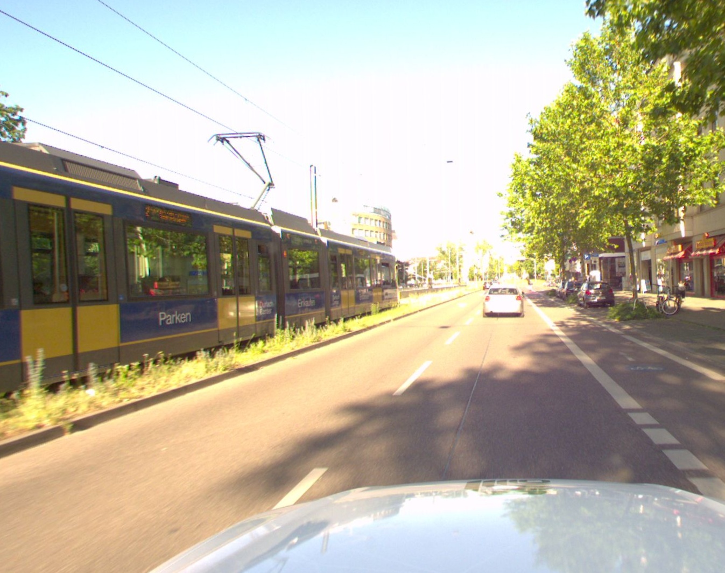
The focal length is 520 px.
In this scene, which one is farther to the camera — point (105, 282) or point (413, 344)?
point (413, 344)

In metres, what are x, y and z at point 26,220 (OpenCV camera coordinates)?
(-4.46, -0.92, 8.83)

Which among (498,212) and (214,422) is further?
(498,212)

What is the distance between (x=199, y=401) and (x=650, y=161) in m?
14.8

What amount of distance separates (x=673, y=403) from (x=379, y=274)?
18611mm

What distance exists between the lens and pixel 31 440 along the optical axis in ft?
20.1

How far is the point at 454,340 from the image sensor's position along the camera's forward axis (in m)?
14.3

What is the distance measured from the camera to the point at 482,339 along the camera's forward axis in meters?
14.2

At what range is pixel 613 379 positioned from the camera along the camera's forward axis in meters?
7.57

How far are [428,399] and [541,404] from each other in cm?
154

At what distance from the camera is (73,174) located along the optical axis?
8.83m

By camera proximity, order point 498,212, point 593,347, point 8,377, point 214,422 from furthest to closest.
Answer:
point 498,212
point 593,347
point 8,377
point 214,422

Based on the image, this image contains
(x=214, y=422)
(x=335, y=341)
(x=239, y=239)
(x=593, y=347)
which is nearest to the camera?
(x=214, y=422)

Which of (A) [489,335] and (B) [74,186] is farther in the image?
(A) [489,335]

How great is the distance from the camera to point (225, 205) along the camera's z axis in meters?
12.7

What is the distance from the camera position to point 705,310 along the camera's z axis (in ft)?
61.9

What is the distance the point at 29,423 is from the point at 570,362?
7835mm

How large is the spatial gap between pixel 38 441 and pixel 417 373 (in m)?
5.05

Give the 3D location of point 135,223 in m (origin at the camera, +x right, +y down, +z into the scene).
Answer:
(-3.38, -0.98, 9.52)

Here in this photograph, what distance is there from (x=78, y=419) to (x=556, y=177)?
16.7 meters

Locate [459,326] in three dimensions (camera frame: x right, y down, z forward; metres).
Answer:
(3.64, 1.42, 18.73)

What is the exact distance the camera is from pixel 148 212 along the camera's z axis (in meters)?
9.93

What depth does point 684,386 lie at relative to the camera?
677 centimetres
